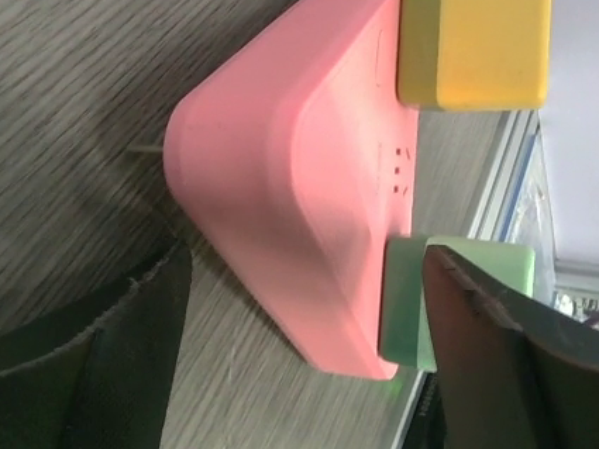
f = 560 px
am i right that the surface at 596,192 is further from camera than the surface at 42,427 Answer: yes
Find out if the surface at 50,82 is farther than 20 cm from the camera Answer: no
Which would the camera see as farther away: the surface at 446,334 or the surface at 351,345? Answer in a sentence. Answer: That's the surface at 351,345.
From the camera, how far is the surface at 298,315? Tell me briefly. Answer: Around 16.3 cm.
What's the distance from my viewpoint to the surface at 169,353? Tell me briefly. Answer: 13.3 cm, roughly.
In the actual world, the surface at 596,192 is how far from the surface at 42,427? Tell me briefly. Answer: Straight line: 58.0 cm.
